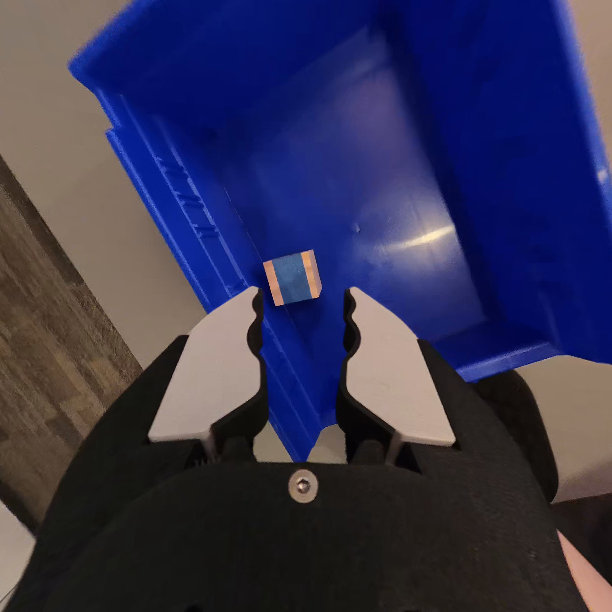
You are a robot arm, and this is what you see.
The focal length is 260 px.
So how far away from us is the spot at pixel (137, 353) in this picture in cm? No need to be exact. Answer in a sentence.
Relative to the camera, the spot at pixel (137, 353) sits at a depth of 30 cm.

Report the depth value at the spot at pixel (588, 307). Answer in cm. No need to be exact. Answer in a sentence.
From the lens, the spot at pixel (588, 307) is about 15 cm away.

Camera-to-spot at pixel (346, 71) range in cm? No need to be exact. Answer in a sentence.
In this image, the depth of the spot at pixel (346, 71) is roughly 20 cm.

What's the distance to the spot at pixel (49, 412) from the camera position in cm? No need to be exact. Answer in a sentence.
Along the camera's viewing axis, the spot at pixel (49, 412) is 137 cm out.

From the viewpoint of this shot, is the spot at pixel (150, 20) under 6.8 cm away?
no

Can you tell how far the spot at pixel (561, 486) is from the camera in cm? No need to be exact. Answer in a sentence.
The range from the camera to the spot at pixel (561, 486) is 27 cm.

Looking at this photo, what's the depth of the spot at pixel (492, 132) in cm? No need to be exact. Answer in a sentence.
The image puts the spot at pixel (492, 132) at a depth of 16 cm.

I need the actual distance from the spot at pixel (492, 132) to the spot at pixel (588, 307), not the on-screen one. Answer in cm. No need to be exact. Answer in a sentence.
The distance of the spot at pixel (492, 132) from the spot at pixel (588, 307) is about 12 cm.

